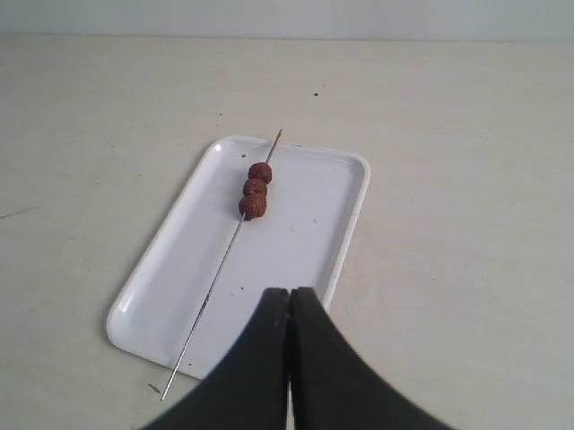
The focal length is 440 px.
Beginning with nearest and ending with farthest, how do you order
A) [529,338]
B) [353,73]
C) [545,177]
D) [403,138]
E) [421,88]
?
[529,338]
[545,177]
[403,138]
[421,88]
[353,73]

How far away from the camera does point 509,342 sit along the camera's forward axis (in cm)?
33.9

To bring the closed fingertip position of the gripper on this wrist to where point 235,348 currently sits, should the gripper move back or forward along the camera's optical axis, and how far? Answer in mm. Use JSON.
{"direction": "back", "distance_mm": 35}

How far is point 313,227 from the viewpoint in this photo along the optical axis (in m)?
0.439

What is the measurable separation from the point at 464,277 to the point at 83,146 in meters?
0.490

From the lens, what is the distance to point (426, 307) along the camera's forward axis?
368 millimetres

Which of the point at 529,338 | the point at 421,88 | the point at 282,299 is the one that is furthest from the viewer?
the point at 421,88

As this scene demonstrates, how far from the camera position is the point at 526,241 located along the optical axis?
0.389 metres

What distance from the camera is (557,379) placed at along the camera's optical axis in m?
0.318

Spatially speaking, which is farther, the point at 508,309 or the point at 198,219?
the point at 198,219

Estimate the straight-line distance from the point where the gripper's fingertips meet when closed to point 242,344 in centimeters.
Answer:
3.5

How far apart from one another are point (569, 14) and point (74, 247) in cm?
61.4

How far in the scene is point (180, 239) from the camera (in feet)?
1.508

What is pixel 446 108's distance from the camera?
0.508 m

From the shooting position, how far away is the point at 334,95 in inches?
22.05

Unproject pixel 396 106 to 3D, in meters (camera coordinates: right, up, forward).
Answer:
(0.132, 0.109, 0.526)

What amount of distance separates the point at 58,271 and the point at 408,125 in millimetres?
412

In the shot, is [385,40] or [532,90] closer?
[532,90]

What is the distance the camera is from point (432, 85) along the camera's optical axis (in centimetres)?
53.6

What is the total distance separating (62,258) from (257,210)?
22.2cm

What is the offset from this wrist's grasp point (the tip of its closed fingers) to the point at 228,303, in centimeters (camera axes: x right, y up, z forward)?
(-5.4, -6.3, 28.5)

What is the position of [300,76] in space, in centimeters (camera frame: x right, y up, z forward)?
(2.1, 16.4, 59.7)

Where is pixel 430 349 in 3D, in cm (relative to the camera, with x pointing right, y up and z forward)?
(11.3, -11.9, 34.7)

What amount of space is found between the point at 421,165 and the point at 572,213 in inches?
5.49

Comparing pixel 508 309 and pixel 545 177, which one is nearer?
pixel 508 309

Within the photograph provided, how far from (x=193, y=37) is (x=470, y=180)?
48.5cm

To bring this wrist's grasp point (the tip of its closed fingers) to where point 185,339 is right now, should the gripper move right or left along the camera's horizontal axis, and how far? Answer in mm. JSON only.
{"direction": "left", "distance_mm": 90}
